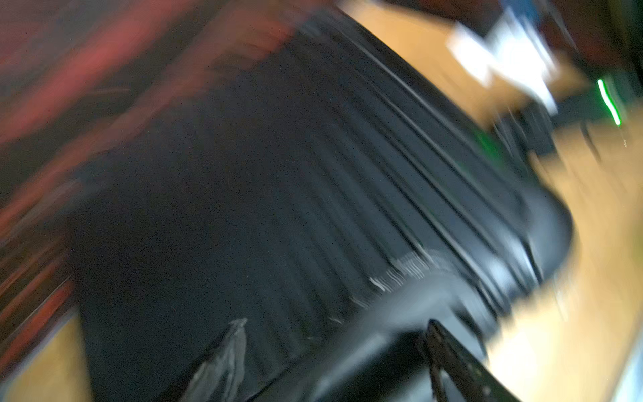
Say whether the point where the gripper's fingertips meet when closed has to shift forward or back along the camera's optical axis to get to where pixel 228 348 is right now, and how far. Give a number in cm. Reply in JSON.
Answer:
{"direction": "back", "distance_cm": 1.8}

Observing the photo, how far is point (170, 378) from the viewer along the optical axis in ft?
0.626

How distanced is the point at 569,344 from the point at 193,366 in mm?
434

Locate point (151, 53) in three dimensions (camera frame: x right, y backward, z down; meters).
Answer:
(-0.266, -0.345, -0.212)

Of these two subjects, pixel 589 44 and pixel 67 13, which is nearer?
pixel 67 13

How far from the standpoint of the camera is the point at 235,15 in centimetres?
40.8

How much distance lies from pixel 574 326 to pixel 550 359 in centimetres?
5.3

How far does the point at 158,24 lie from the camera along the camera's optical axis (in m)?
0.334

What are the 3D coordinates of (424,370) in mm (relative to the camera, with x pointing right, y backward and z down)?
(32, -72, 51)

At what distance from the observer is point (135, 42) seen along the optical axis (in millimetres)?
326

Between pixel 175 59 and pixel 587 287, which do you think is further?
pixel 175 59

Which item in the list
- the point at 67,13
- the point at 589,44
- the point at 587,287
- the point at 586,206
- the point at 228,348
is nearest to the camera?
the point at 228,348

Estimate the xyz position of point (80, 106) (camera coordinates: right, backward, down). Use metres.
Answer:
(-0.346, -0.318, -0.125)

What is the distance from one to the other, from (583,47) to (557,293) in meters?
0.436

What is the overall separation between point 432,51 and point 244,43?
0.400 m

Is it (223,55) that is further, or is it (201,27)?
(223,55)

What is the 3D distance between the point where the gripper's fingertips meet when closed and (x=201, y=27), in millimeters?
475

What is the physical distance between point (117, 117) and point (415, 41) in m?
0.601

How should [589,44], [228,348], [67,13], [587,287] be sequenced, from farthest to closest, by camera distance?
[589,44]
[587,287]
[67,13]
[228,348]

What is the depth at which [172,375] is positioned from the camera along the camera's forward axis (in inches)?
7.53

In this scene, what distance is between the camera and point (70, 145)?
1.089 ft

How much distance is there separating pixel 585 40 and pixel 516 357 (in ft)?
1.763

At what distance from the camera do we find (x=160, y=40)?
1.134 ft

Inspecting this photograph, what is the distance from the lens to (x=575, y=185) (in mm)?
349

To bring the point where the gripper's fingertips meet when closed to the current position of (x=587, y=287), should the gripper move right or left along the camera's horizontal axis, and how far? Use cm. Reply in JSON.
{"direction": "right", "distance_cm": 35.7}

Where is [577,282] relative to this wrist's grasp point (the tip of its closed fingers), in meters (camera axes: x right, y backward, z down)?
(0.348, -0.212, 0.055)

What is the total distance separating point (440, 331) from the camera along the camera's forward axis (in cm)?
7.4
